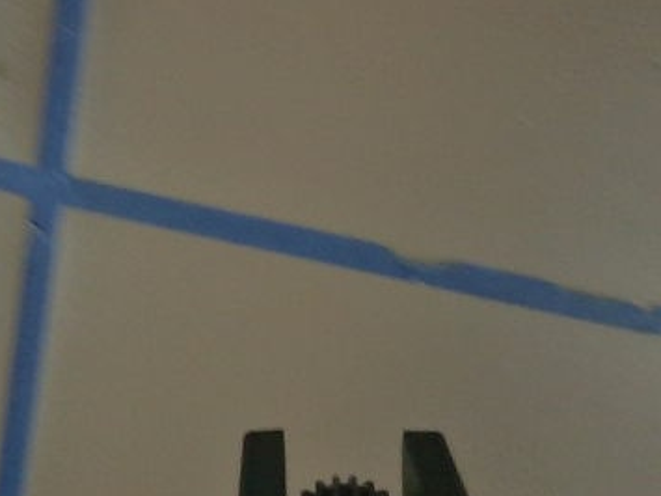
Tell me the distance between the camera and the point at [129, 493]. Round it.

0.30 meters

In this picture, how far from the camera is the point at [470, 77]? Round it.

0.26 meters

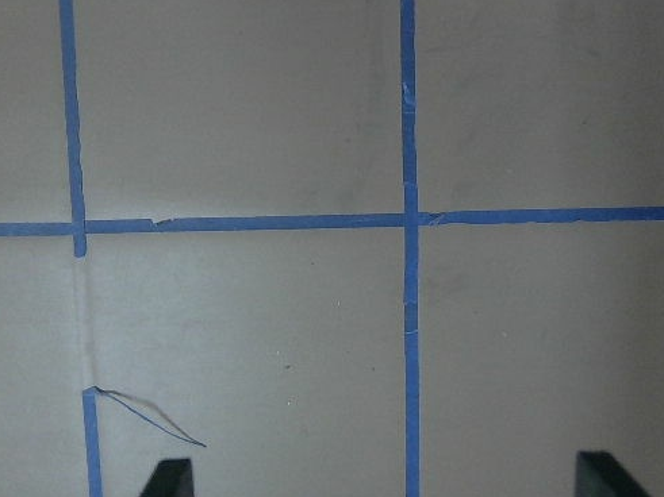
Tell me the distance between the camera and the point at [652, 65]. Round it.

0.44 meters

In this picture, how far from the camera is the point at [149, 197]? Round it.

0.46 meters

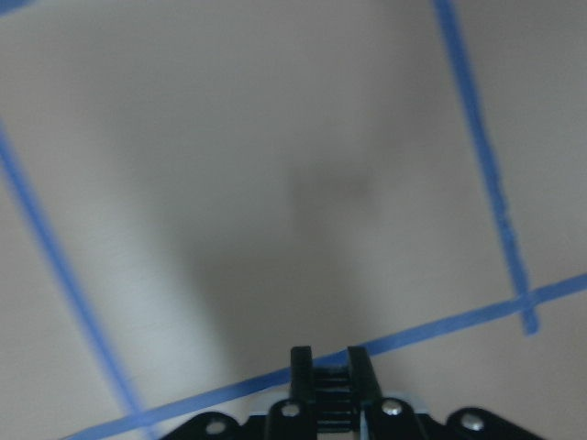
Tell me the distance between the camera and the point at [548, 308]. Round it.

0.27 meters

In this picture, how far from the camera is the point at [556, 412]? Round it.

0.29 meters

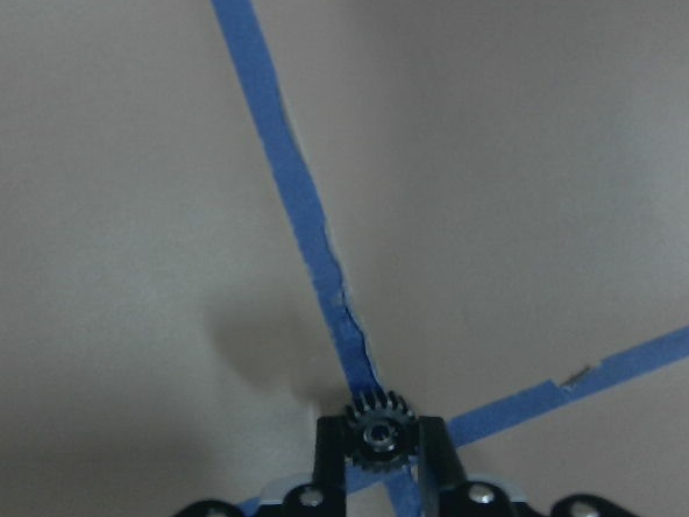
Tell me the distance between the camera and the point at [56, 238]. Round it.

0.15 meters

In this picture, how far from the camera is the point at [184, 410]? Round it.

0.16 meters

